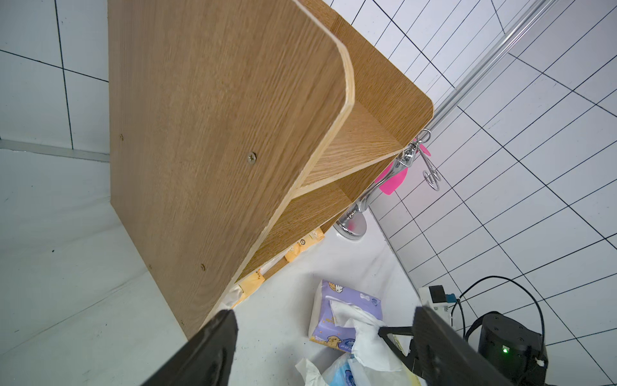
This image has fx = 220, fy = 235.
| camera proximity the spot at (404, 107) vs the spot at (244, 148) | The spot at (244, 148). |
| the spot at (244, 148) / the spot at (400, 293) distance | 26 inches. |
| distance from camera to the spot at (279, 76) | 5 inches. |
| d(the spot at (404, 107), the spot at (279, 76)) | 12 inches. |
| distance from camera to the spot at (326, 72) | 4 inches. |
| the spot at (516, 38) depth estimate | 24 inches. |
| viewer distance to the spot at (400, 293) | 26 inches. |
